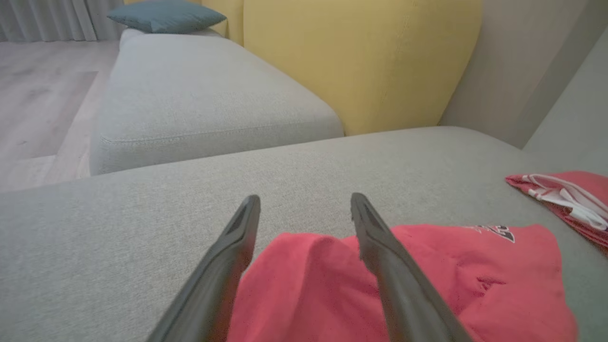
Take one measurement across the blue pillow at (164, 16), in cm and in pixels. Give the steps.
Physical size ≈ 64.2 cm
Edge pixels: (108, 16), (225, 16)
Size in the image = 225 - 108 = 117 px
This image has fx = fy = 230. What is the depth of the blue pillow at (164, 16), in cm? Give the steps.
Distance from the camera = focal length × physical size / size in the image = 230 × 64.2 / 117 = 126.2 cm
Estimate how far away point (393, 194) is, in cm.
28.1
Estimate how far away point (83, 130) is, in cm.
100.5
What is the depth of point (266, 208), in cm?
23.9
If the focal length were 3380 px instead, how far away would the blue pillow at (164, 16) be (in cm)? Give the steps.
Distance from the camera = focal length × physical size / size in the image = 3380 × 64.2 / 117 = 1854.7 cm
